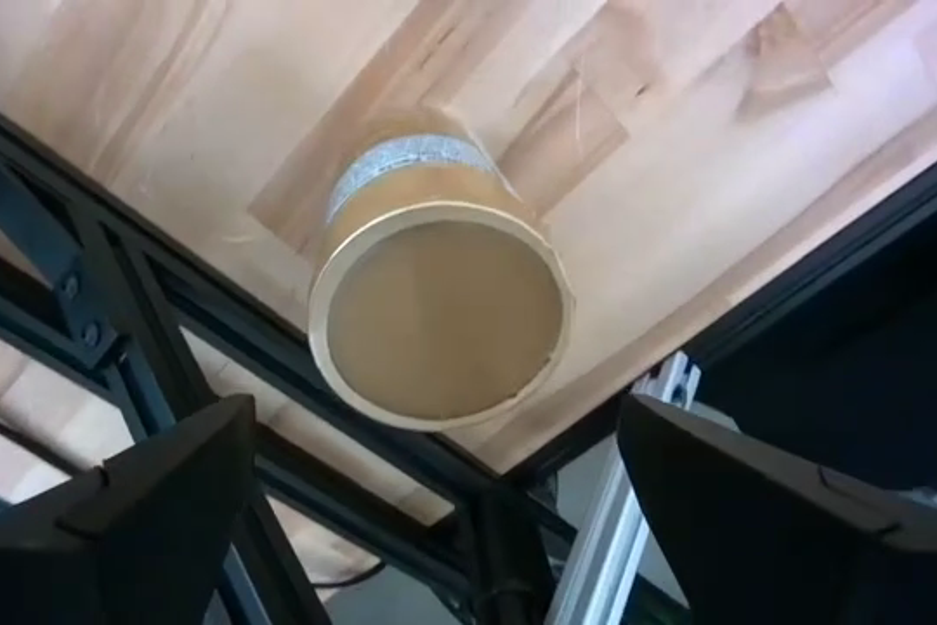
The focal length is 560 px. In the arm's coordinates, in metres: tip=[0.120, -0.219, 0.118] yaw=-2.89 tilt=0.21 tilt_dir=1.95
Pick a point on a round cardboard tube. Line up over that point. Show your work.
Round cardboard tube: at (434, 269)
Going straight down, the gripper lands at: (433, 358)
Gap right in the image ≈ 0.000 m
Gap up in the image ≈ 0.021 m
Image right, in the arm's axes = (cos(yaw), sin(yaw)) = (cos(-2.89), sin(-2.89)) = (-0.969, -0.249)
Image up, in the arm's axes = (-sin(yaw), cos(yaw)) = (0.249, -0.969)
Move = gap right × image right + gap up × image up = 0.000 × (-0.969, -0.249) + 0.021 × (0.249, -0.969) = (0.005, -0.020) m
Target = tip + move = (0.120, -0.219) + (0.005, -0.020) = (0.125, -0.239) m
Distance to move = √(0.005² + (-0.020)²) = 0.021 m
Lined up to begin with (within 0.02 m)? 0.021 ≥ 0.02, so no
